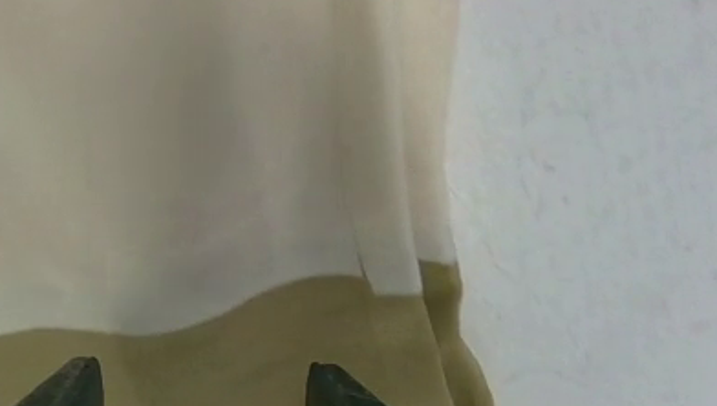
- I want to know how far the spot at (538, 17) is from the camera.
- 0.16 meters.
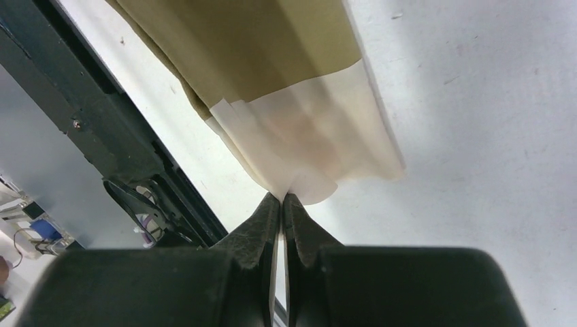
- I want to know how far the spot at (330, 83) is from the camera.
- 0.16 meters.
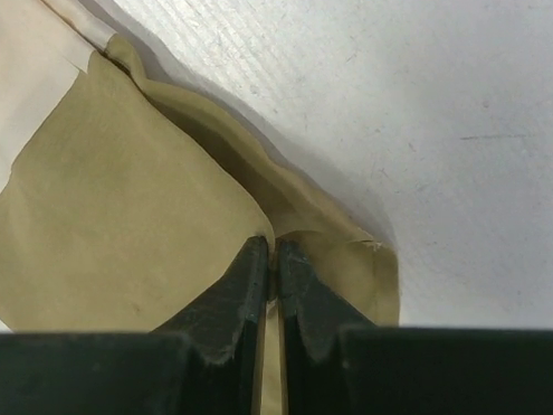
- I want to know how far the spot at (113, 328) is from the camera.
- 0.21 meters.
